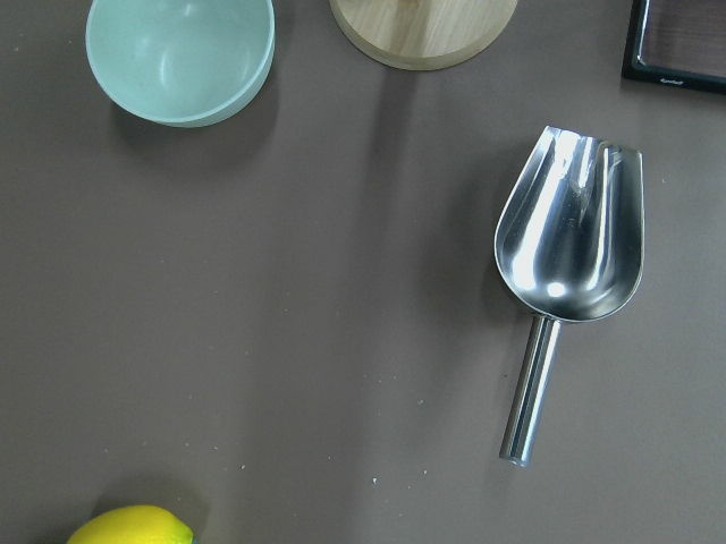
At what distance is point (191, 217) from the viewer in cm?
40.8

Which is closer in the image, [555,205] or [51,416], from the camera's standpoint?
[555,205]

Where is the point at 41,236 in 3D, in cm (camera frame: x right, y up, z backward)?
(-25.6, 2.7, -41.5)

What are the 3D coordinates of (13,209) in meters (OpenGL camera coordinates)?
(-0.282, 0.049, -0.419)

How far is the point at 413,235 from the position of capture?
0.395 m

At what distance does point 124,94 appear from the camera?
37.7cm

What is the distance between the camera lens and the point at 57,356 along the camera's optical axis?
1.327ft

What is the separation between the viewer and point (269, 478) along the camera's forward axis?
15.15 inches

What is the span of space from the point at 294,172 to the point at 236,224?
2.37 inches

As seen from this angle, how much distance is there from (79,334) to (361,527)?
258 millimetres

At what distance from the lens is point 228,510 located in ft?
1.262

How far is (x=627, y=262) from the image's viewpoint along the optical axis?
1.146ft

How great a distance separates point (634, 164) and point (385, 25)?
21.1cm

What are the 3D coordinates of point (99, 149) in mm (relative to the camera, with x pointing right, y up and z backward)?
(-212, 97, -419)

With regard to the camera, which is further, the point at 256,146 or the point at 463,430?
the point at 256,146

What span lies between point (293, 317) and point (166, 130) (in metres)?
0.181

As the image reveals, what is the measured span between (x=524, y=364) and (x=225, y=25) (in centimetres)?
33.8

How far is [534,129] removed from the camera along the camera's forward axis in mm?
397

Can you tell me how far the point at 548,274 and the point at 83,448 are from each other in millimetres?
366

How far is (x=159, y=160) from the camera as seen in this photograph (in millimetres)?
415
